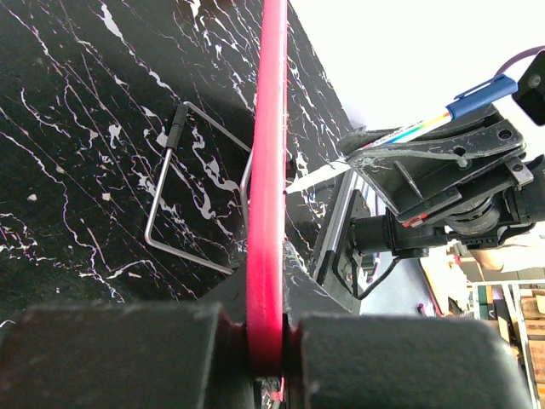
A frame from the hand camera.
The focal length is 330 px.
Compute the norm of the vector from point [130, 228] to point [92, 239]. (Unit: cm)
3.1cm
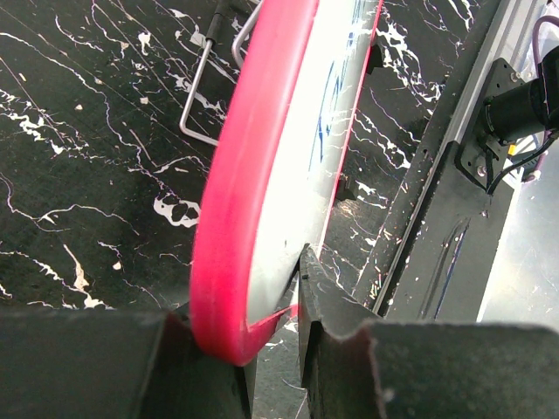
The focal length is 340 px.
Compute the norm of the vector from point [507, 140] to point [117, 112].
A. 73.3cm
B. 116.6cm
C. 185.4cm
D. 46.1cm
D
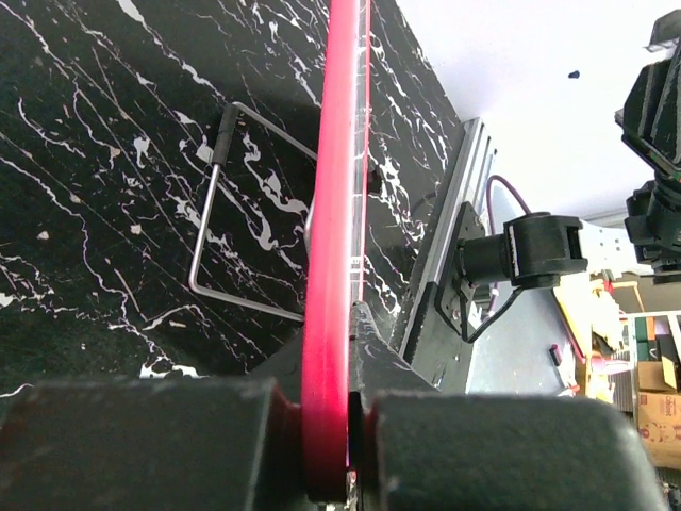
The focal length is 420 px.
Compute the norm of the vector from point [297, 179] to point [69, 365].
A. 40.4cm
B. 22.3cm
B
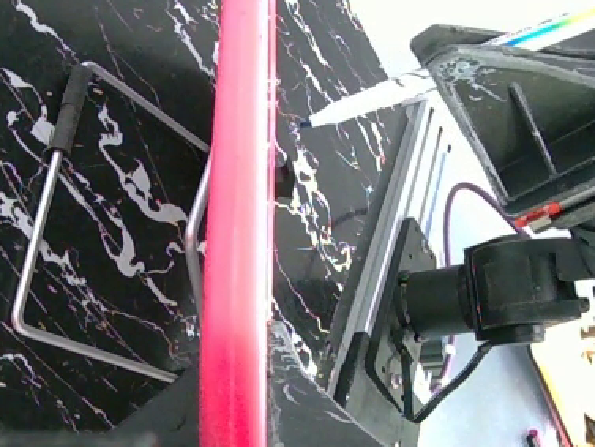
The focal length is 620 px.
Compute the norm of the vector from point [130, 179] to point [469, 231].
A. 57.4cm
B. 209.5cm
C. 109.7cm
A
